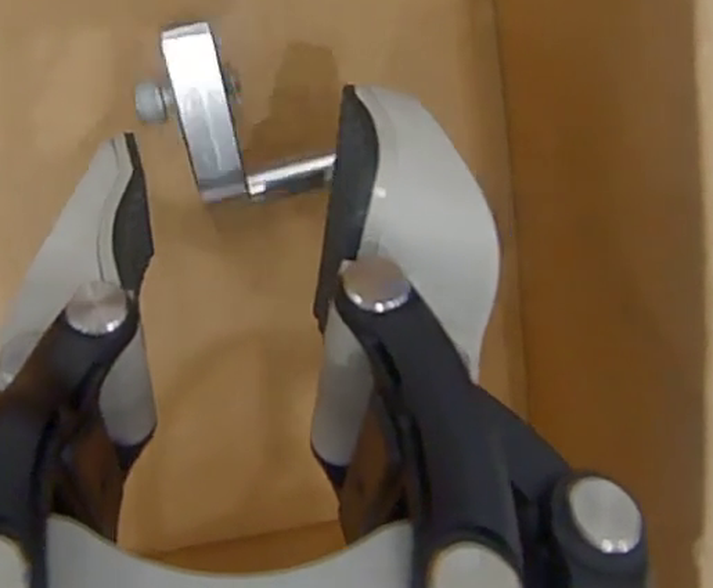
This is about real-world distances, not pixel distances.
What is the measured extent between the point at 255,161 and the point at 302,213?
0.017 metres

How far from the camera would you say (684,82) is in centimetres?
9.9

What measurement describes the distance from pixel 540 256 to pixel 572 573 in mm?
93

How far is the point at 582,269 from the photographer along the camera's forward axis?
144 mm

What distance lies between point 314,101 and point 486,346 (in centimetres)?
7.5

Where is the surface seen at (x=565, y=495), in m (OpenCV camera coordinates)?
(0.022, 0.021, 0.081)

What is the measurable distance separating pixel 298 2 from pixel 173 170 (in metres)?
0.047

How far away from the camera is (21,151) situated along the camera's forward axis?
0.446 feet

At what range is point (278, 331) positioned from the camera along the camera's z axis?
168 mm

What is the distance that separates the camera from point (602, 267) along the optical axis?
0.136m

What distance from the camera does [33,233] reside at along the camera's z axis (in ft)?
0.474

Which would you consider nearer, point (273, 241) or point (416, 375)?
point (416, 375)

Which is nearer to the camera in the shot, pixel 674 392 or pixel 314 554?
pixel 674 392

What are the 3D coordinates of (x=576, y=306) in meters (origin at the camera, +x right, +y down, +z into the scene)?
(0.045, 0.001, 0.150)

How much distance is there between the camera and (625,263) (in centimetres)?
12.8

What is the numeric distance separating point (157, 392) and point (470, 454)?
10.8 centimetres

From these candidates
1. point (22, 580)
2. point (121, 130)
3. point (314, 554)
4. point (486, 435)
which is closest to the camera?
point (22, 580)

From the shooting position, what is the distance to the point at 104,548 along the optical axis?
6.7 centimetres

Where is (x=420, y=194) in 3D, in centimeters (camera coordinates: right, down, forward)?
(1.1, -1.5, 10.5)

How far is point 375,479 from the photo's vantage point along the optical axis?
8.3 cm

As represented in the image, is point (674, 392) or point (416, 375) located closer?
point (416, 375)

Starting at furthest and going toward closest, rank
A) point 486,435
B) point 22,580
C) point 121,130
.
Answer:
point 121,130, point 486,435, point 22,580

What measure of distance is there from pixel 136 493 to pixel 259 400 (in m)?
0.042
